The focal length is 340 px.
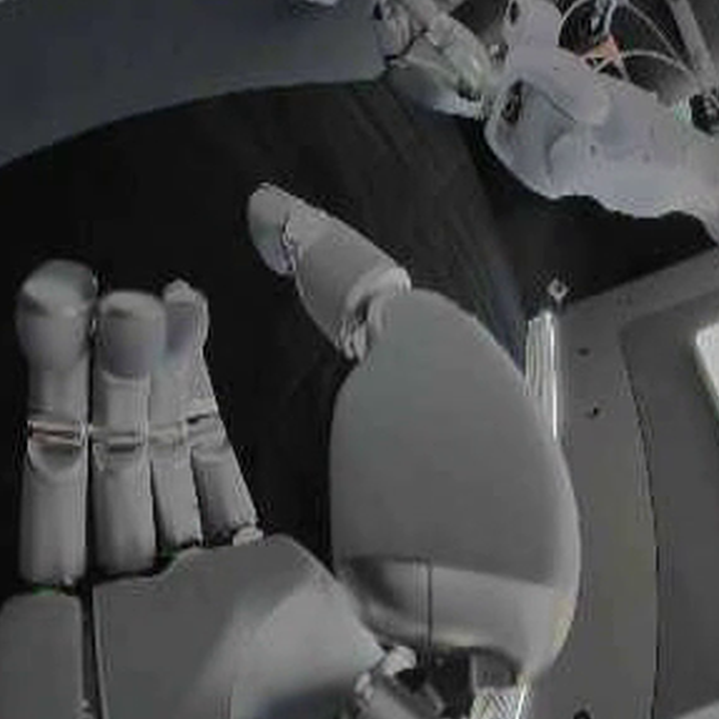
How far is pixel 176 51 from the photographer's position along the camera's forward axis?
0.212m

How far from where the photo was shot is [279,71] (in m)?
0.395

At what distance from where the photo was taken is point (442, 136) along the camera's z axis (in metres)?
2.324

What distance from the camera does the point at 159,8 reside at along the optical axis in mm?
157

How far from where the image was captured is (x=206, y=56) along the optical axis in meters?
0.251

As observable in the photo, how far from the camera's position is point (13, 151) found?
0.141 meters

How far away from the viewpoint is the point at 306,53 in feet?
1.325

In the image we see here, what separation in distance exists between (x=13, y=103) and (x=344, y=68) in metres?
0.580

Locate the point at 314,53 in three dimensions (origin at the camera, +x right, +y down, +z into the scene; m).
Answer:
(-0.045, -0.358, 0.417)

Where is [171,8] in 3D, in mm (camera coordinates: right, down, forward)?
(-121, -208, 166)

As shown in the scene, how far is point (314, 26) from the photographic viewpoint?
0.340 meters

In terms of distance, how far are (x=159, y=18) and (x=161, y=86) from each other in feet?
0.287

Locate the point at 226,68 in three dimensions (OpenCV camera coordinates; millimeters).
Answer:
(-131, -261, 300)

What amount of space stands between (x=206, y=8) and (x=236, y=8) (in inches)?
1.44

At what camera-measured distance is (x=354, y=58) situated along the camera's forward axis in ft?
1.768
